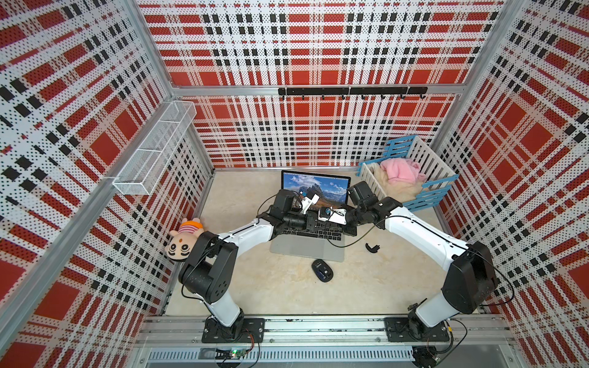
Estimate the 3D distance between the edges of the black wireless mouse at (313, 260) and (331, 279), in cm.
9.7
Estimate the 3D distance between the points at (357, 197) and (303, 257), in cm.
39.3
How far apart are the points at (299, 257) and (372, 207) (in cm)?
43.8
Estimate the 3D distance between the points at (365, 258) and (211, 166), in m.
0.948
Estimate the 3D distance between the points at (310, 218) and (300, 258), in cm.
24.0
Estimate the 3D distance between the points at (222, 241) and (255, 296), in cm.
42.5
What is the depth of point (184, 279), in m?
0.474
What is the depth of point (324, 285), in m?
0.846
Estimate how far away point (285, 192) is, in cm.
74.8
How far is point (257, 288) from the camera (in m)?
0.843
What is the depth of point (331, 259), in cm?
90.9
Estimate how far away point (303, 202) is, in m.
0.813
